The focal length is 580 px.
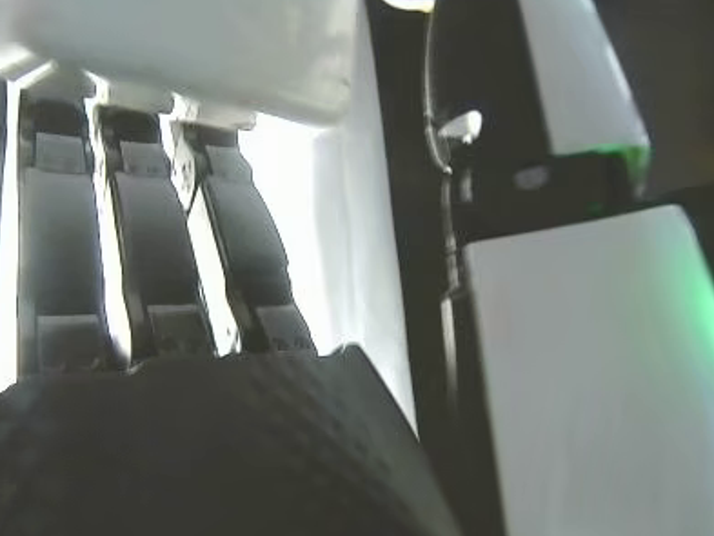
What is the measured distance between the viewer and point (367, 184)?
608mm

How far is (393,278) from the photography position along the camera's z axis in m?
0.657

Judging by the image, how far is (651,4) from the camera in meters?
0.669

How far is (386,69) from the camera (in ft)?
2.004
